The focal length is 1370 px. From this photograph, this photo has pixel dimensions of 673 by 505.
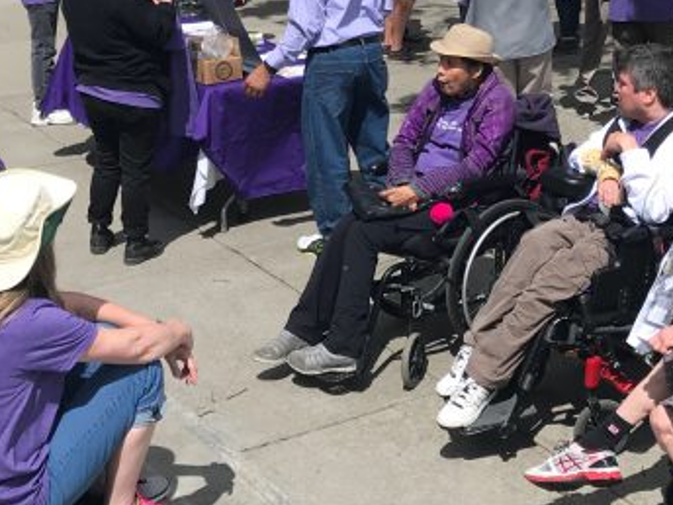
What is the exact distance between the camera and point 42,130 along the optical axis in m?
10.0

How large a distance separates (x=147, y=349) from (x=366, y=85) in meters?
3.00

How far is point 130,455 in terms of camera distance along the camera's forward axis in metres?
4.53

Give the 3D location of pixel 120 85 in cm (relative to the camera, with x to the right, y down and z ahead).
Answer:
(-110, -86, 712)

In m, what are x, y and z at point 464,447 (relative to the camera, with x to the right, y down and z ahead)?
(0.50, 0.76, 5.34)

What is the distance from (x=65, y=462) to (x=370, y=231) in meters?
1.90

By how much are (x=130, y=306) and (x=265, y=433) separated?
1.61 meters

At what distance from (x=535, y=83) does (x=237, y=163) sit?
1837mm

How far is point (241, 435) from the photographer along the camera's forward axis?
558cm

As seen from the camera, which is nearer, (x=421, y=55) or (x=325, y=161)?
(x=325, y=161)

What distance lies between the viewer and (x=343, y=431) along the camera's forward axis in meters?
5.55

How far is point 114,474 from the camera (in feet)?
15.0

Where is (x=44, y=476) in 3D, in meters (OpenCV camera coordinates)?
(-0.89, 0.69, 4.36)

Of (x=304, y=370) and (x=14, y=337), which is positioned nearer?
(x=14, y=337)

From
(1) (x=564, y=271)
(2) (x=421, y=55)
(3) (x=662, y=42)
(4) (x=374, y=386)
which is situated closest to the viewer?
(1) (x=564, y=271)

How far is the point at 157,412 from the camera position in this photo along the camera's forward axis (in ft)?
14.9

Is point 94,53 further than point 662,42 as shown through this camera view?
No

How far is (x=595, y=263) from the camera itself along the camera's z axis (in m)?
5.07

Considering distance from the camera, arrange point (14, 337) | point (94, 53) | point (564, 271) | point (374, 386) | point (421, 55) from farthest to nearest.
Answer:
1. point (421, 55)
2. point (94, 53)
3. point (374, 386)
4. point (564, 271)
5. point (14, 337)

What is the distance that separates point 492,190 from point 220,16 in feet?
8.88

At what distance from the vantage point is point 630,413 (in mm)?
4550

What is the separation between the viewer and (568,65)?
36.4ft

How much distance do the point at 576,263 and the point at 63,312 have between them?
1.90m
